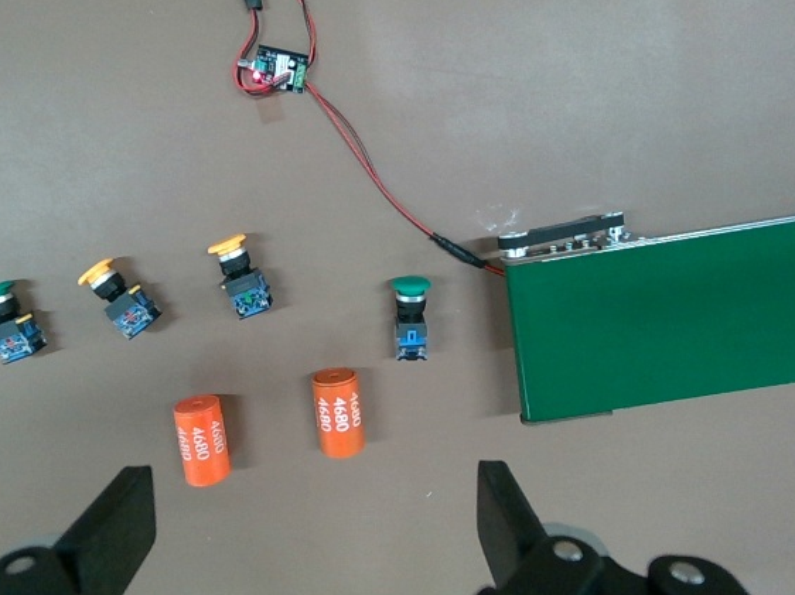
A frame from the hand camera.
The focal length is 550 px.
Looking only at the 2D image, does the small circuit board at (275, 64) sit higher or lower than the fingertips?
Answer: higher
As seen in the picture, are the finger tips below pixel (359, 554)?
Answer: no
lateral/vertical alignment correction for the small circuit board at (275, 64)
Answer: 64 mm left; 222 mm up
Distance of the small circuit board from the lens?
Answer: 509 mm
